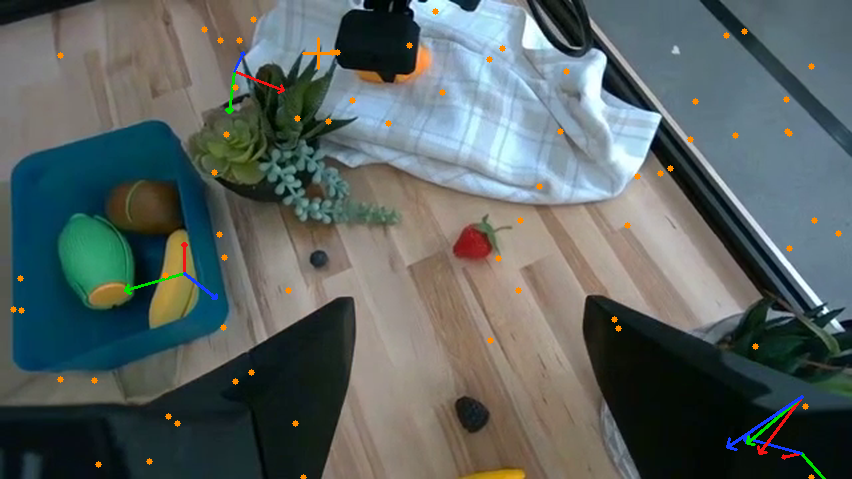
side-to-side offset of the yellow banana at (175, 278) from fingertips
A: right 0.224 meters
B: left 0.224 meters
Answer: B: left 0.224 meters
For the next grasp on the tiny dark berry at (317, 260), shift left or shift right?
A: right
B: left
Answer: B: left
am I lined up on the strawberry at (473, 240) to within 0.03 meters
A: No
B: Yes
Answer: A: No
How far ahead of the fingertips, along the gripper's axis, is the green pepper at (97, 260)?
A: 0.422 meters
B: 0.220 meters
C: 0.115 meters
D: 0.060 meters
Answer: B: 0.220 meters
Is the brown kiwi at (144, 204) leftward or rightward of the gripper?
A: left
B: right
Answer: A: left
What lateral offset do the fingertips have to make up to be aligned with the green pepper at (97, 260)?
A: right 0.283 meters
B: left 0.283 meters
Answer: B: left 0.283 meters
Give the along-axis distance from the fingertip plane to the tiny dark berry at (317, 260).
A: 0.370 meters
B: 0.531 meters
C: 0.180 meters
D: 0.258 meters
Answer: D: 0.258 meters
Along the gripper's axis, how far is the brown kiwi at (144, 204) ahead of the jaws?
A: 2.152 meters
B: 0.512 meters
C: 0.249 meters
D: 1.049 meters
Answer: C: 0.249 meters
